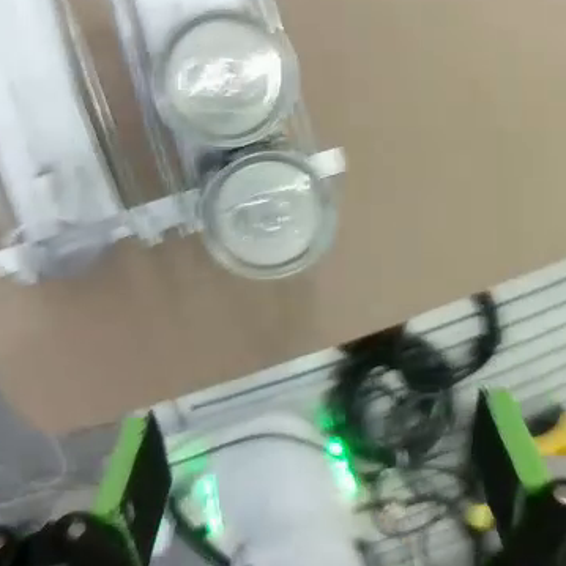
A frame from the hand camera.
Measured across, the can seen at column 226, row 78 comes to 53 millimetres.
